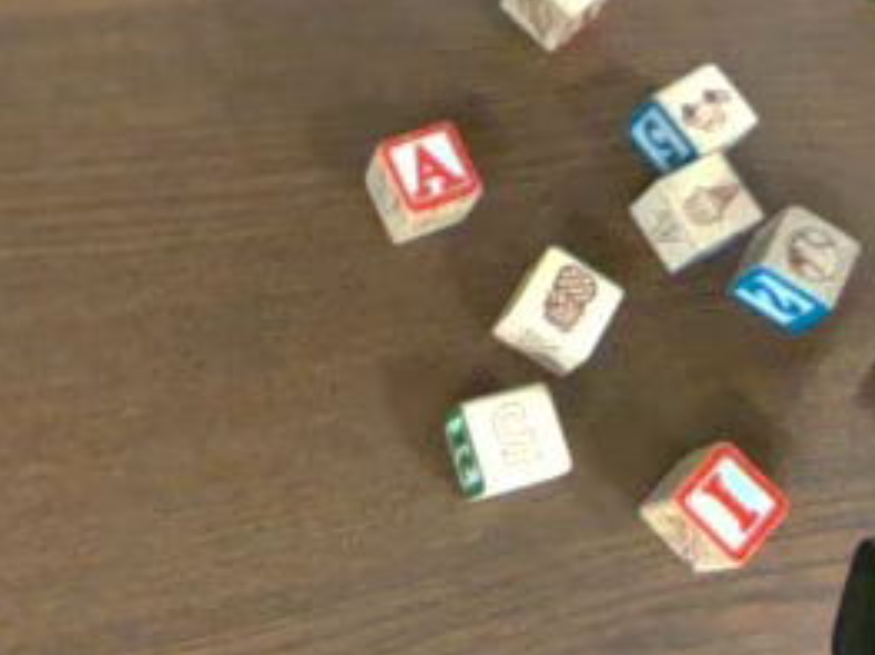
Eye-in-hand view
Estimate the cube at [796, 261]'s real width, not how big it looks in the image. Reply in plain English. The cube at [796, 261] has a width of 3.6 cm.
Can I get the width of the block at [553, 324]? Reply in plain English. The block at [553, 324] is approximately 3.2 cm in width.
